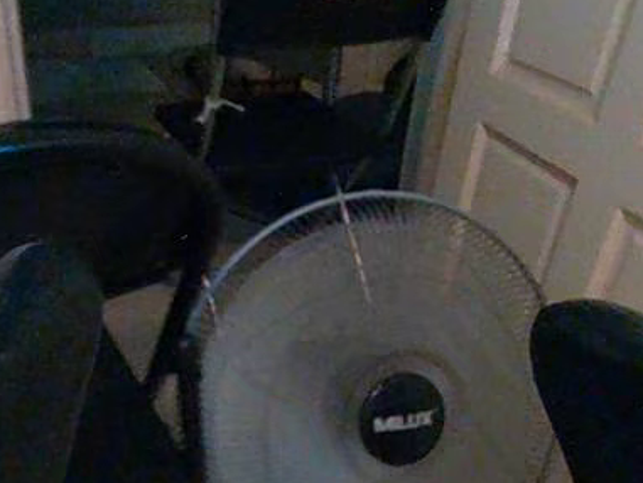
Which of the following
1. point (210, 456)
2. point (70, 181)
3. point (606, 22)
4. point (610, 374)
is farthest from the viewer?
point (606, 22)

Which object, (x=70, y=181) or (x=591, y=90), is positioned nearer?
(x=70, y=181)

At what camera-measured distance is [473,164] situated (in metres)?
1.04

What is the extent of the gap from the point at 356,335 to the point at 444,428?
13.9cm

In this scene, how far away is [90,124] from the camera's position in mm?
407

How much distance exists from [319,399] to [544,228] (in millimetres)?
429

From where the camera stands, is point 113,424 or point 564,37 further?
point 564,37

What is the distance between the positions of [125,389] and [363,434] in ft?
0.79

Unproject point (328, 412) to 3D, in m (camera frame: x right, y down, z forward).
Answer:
(0.006, 0.167, 0.666)

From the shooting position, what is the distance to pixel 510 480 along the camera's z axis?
73.8 centimetres

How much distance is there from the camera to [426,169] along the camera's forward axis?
114.5cm

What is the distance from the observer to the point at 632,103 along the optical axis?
2.574ft

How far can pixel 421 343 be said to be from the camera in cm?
68.8

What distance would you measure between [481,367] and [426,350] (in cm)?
6.6

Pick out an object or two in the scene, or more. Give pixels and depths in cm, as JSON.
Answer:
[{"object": "round floor fan", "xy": [382, 404], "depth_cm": 66.9}]

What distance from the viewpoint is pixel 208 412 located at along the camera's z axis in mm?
602

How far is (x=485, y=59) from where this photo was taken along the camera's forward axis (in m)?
0.99

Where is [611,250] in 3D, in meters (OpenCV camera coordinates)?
(0.336, 0.012, 0.831)
